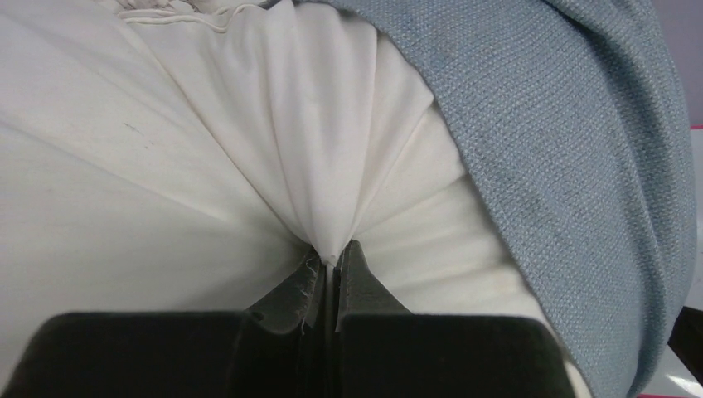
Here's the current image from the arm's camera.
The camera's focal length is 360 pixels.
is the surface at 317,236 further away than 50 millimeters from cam yep
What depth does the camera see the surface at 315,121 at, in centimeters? 13.4 centimeters
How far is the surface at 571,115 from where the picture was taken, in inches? 6.6 inches
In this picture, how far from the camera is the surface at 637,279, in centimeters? 18.7 centimeters
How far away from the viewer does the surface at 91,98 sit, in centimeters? 13.5 centimeters
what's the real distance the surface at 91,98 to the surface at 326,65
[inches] 3.6 inches
